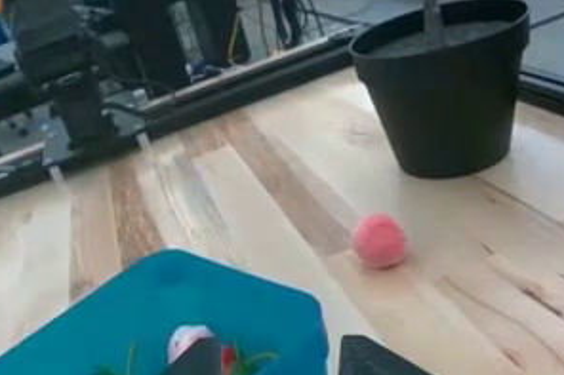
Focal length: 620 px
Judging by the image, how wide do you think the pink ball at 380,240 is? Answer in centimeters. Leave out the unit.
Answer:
3.1
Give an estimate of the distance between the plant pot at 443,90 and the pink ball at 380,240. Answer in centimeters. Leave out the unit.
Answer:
11.4
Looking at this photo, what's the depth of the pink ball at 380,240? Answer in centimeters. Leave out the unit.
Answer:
37.5
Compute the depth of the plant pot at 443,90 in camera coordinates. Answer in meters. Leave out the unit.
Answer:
0.403
